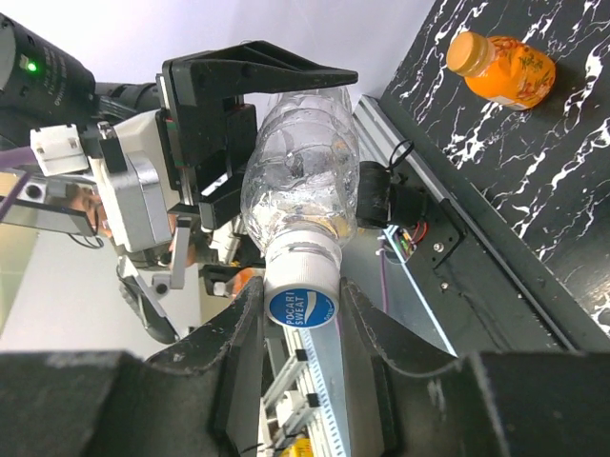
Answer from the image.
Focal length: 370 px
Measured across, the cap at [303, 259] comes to 2.7 cm.
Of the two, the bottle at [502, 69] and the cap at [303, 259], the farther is the bottle.
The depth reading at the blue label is 13.6 cm.
